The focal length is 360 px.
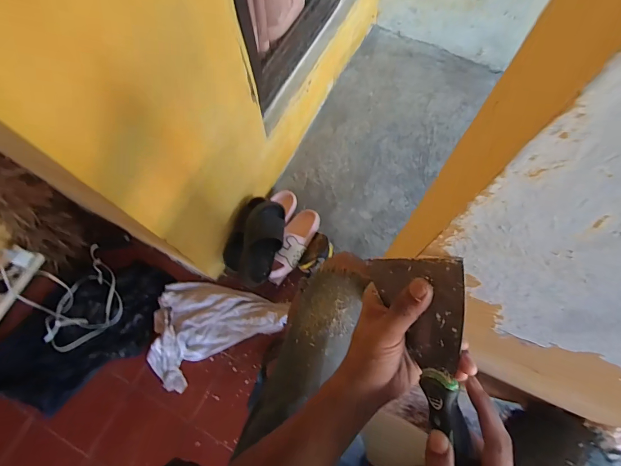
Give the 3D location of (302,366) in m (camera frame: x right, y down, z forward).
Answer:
(-0.012, 0.194, 0.518)

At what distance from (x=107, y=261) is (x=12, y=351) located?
37.0cm

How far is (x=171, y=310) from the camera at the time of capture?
107.4 cm

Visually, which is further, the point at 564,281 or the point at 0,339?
the point at 0,339

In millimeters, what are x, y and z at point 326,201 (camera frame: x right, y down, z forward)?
(53, -109, 1229)

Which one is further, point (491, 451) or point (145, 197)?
point (145, 197)

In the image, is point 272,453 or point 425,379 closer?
point 425,379

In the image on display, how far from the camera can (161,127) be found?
2.032 ft

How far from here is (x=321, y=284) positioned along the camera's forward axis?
1.873 feet

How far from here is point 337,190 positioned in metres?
1.234

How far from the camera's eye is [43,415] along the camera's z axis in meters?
1.026

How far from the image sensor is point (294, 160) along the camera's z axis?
1.279m

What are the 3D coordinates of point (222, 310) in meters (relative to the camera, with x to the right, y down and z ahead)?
(-0.262, 0.230, 1.057)

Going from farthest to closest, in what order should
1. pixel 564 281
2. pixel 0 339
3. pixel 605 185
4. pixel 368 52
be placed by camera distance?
pixel 368 52, pixel 0 339, pixel 564 281, pixel 605 185

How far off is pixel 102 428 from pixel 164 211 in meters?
0.762

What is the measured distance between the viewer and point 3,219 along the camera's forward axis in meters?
0.959

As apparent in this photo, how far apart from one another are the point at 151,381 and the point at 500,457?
1043mm

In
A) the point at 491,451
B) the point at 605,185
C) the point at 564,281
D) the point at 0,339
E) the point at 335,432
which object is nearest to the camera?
the point at 605,185

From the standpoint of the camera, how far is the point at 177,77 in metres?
0.593

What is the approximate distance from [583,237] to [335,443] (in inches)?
11.27

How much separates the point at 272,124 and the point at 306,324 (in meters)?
0.658

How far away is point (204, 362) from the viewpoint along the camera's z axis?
106.4 cm

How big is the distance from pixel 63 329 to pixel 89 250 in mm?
247
